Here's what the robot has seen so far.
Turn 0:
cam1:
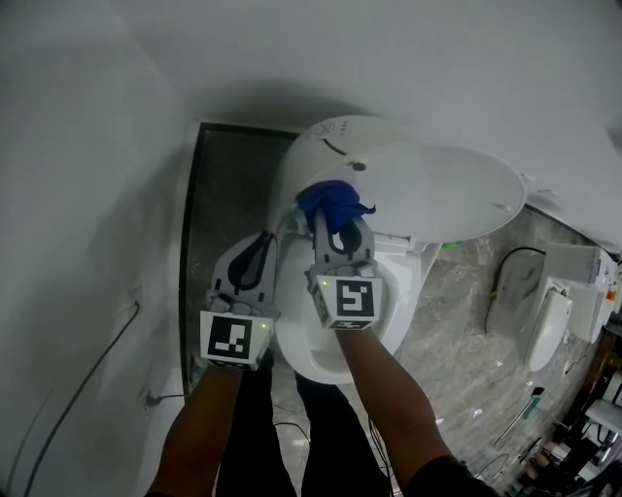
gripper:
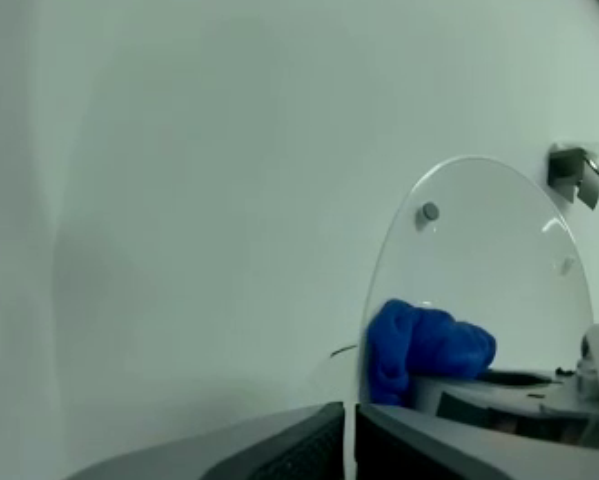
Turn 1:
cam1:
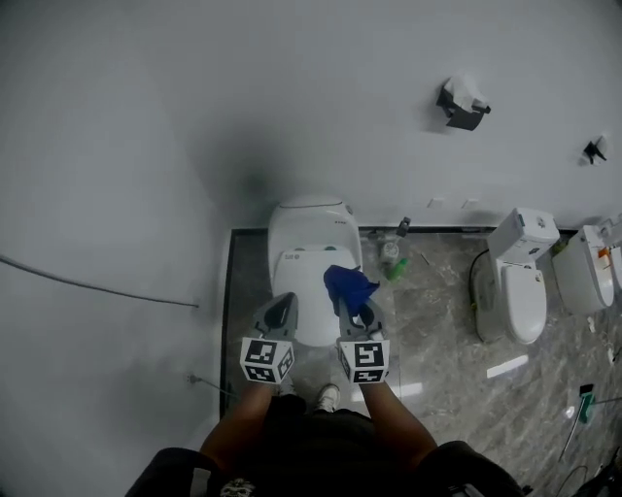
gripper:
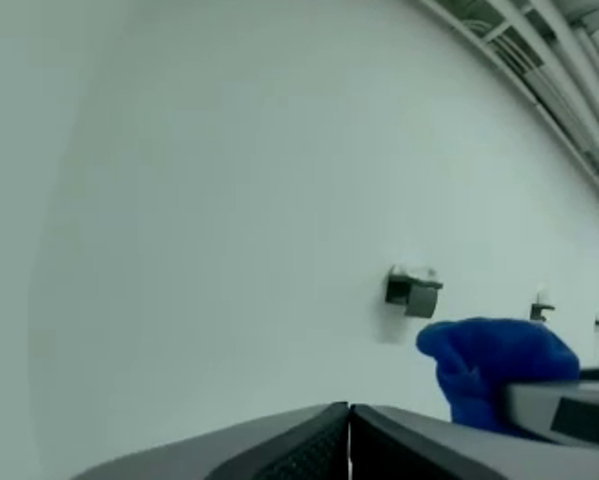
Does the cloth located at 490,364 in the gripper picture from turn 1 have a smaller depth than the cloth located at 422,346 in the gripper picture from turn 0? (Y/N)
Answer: Y
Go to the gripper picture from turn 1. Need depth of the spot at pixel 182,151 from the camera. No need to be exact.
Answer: Roughly 0.74 metres
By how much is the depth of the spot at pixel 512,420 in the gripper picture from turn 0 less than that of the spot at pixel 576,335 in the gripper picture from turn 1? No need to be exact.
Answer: 1.44 metres
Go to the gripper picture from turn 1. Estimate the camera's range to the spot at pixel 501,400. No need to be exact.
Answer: Roughly 0.11 metres
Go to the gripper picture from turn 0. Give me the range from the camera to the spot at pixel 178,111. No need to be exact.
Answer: Roughly 0.42 metres
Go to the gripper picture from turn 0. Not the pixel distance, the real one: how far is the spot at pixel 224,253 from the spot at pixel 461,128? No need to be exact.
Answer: Roughly 0.55 metres
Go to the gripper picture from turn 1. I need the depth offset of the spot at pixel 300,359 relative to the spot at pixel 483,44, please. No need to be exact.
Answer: Roughly -0.45 metres
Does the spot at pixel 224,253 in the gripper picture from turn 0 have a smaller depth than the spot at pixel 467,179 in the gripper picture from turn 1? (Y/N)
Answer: Y
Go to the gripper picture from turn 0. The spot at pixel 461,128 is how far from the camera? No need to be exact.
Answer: Roughly 0.52 metres
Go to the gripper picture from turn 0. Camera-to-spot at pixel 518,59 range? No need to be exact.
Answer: Roughly 0.55 metres
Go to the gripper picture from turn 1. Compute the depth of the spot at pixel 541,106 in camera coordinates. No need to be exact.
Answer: Roughly 1.43 metres
